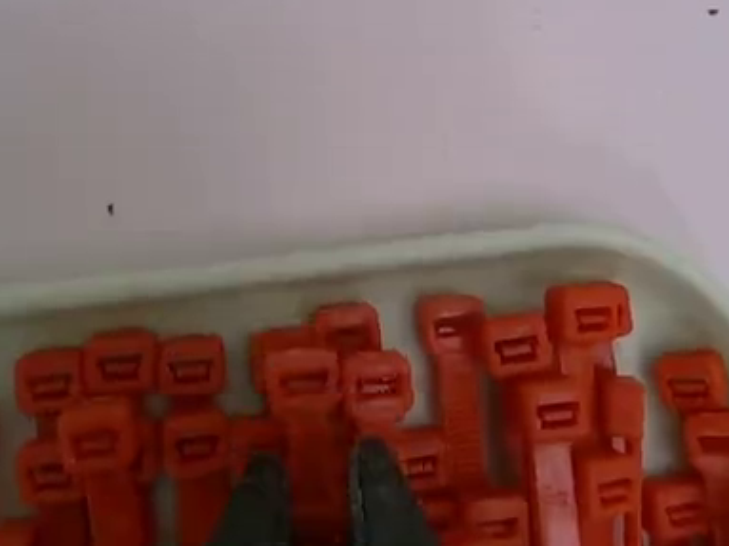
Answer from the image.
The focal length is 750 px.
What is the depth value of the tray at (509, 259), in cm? 11.3 cm
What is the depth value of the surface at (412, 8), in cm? 12.1 cm
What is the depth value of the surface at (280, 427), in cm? 10.2 cm
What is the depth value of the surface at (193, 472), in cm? 10.1 cm
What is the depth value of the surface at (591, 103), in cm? 12.7 cm
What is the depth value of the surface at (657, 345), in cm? 12.0 cm
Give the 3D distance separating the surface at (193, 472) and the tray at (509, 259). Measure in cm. 5.5 cm
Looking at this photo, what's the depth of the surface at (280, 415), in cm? 10.2 cm
